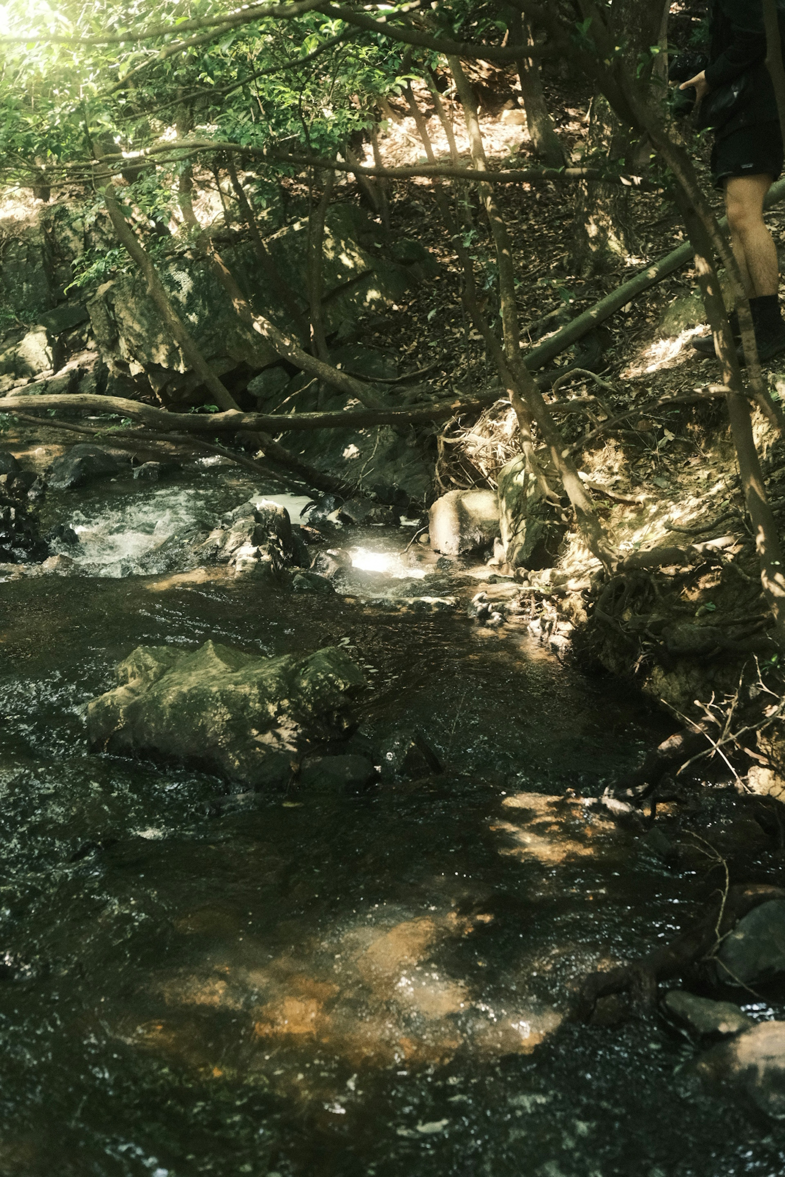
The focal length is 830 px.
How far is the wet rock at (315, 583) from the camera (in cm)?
715.2
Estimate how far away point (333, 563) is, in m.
7.605
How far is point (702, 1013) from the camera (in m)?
2.658
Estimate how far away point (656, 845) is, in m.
3.576
